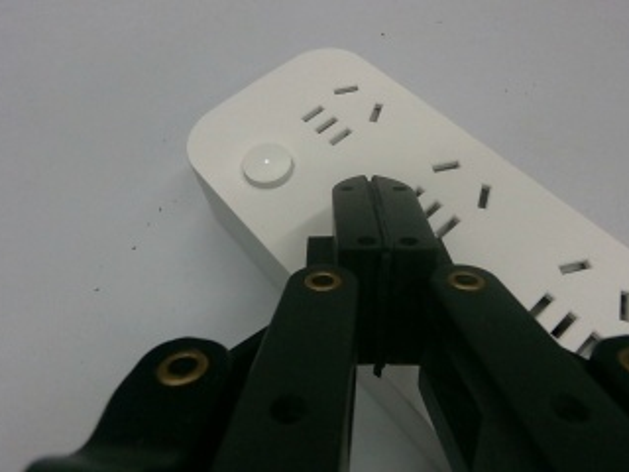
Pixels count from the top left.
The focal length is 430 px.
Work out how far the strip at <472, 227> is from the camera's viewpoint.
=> 4.3 inches.
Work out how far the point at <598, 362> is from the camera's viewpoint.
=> 2.3 inches.
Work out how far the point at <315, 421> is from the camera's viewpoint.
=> 2.0 inches.
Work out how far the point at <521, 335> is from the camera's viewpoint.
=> 2.4 inches.
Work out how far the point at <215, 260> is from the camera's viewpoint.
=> 5.9 inches.
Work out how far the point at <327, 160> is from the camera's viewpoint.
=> 4.9 inches.
